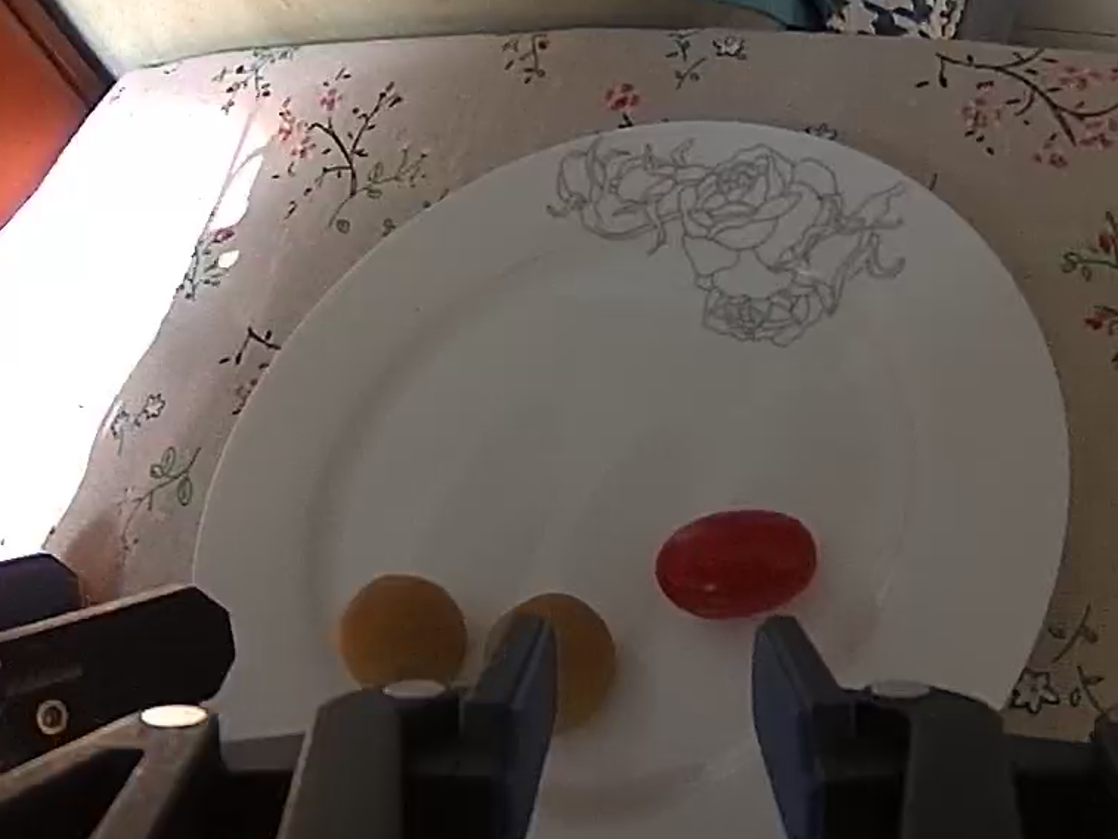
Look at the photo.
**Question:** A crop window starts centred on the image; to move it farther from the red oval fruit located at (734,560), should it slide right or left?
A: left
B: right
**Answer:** A

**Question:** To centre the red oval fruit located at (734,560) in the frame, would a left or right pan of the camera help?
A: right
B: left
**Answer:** A

